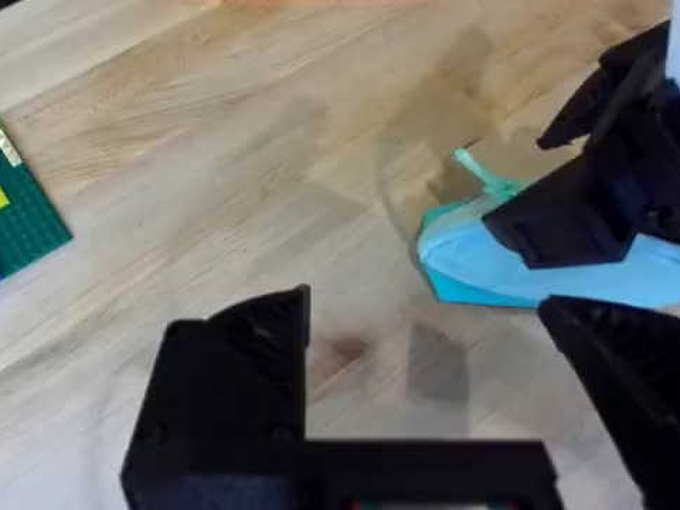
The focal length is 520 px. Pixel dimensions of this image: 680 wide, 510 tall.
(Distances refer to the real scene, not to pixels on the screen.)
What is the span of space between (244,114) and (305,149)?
2.35 inches

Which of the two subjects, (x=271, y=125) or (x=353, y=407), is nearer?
(x=353, y=407)

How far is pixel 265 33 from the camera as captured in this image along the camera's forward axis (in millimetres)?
454

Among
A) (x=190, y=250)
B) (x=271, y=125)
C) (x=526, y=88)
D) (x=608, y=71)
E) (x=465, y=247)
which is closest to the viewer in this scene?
(x=608, y=71)

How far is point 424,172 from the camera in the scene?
1.442 feet

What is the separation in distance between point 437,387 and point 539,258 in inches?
5.87

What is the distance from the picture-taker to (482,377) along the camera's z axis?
1.313 feet

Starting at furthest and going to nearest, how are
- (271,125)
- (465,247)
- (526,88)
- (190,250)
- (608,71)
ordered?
(526,88)
(271,125)
(190,250)
(465,247)
(608,71)

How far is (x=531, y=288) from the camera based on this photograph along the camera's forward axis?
38.8cm

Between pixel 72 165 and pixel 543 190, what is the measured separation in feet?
1.119

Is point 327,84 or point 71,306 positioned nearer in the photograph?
point 71,306

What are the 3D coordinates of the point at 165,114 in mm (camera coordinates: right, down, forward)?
(-144, -116, 419)

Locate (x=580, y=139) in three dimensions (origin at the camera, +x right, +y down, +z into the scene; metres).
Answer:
(0.211, -0.102, 0.470)

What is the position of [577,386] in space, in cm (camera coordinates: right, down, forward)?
(18.3, 10.1, 40.9)

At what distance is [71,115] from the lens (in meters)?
0.407

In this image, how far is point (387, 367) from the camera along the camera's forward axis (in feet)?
1.284

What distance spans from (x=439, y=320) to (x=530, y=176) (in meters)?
0.153

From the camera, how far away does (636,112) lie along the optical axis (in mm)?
227

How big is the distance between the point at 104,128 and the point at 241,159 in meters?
0.113

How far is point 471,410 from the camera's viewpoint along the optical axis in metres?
0.392

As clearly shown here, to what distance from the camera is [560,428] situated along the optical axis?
1.307ft

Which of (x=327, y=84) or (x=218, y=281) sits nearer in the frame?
(x=218, y=281)

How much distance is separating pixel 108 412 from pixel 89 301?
82 millimetres
